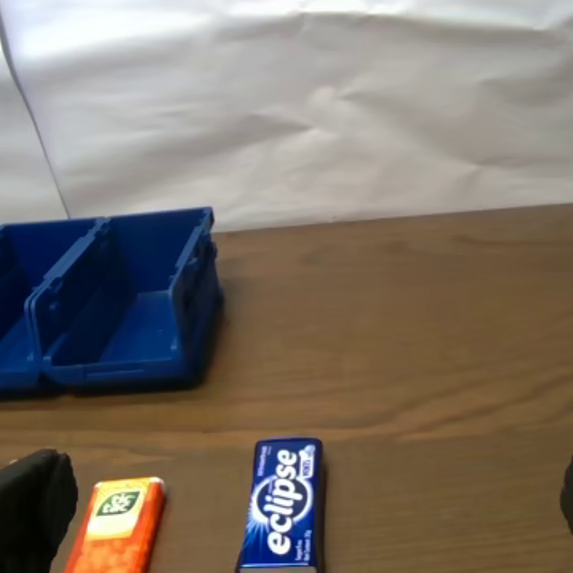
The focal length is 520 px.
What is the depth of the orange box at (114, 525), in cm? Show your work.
True size ≈ 3.9 cm
Opposite edges: (84, 518), (155, 535)
Apparent size = √((155 - 84)² + (535 - 518)²) = 73 px
Distance from the camera = focal length · true size / apparent size = 520 · 3.9 / 73 = 27.8 cm
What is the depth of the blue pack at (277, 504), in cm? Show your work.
True size ≈ 3.7 cm
Opposite edges: (250, 504), (323, 506)
Apparent size = √((323 - 250)² + (506 - 504)²) = 73 px
Distance from the camera = focal length · true size / apparent size = 520 · 3.7 / 73 = 26.4 cm
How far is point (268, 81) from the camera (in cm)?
52.8
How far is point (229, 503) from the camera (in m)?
0.292
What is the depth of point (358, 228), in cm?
60.5
